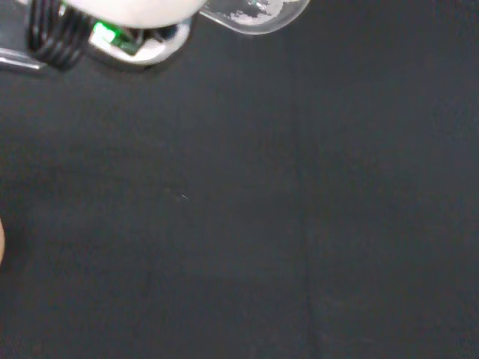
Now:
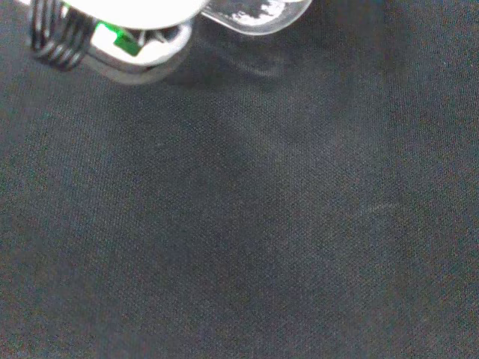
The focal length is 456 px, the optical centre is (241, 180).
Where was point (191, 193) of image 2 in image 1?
[235, 148]
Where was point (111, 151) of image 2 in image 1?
[209, 133]
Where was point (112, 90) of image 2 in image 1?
[207, 114]
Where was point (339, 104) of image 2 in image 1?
[284, 124]
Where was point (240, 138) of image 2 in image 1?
[250, 132]
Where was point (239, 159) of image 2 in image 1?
[250, 139]
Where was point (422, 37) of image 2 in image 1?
[313, 104]
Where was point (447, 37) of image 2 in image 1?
[322, 105]
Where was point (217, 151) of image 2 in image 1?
[243, 136]
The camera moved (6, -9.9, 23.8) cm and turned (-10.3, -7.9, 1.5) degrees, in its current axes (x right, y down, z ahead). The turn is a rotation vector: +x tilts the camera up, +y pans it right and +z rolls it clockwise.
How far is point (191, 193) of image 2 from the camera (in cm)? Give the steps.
In image 1: (235, 148)
Lens distortion: small
Without the rotation = (235, 148) rotated by (10.3, 7.9, -1.5) degrees = (297, 62)
Shift in y = 62 − 193 = -131 px
Pixels from centre = 62 − 180 = -118 px
Depth = (focal length × move down − pixels from centre × move ahead) / shift = (456 × (-9.9) − (-118) × 23.8) / (-131) = (-4514.4 − (-2808.4)) / (-131) = -1706 / (-131) = 13.0 cm
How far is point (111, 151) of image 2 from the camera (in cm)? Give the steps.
In image 1: (209, 133)
Lens distortion: small
Without the rotation = (209, 133) rotated by (10.3, 7.9, -1.5) degrees = (270, 48)
Shift in x = 270 − 111 = 159 px
Pixels from centre = 270 − 241 = 29 px
Depth = (focal length × move right − pixels from centre × move ahead) / shift = (456 × 6 − 29 × 23.8) / 159 = (2736 − 690.2) / 159 = 2045.8 / 159 = 12.9 cm
